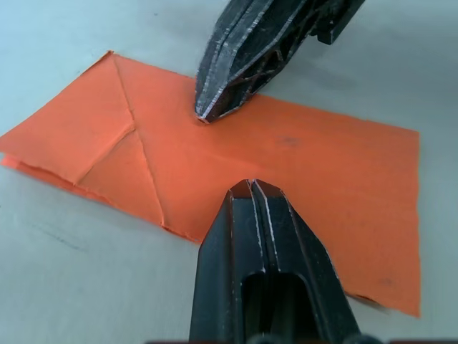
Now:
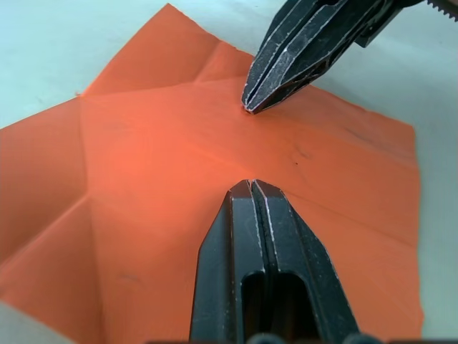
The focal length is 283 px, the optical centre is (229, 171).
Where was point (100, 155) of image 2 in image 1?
[136, 91]
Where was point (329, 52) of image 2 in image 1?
moved
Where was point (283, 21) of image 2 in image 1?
moved
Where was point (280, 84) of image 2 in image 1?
moved
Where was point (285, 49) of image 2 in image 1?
moved
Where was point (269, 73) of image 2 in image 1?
moved
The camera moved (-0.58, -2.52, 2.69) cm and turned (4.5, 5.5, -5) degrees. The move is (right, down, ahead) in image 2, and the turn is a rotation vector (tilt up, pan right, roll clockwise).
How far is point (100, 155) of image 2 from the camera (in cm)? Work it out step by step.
In image 1: (136, 91)
Lens distortion: small
Without the rotation = (136, 91) rotated by (-4.5, -5.5, 5) degrees = (114, 103)
Disparity in y = 103 - 155 = -52 px
Pixels from centre = 103 - 171 = -68 px
Depth = (focal length * move down - pixels from centre * move ahead) / disparity = (283 * (-2.52) - (-68) * 2.69) / (-52) = (-713.16 - (-182.92)) / (-52) = -530.24 / (-52) = 10.2 cm
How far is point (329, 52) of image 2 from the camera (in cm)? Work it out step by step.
In image 1: it moved, so can't triangulate
Estimated depth ~ 10.7 cm
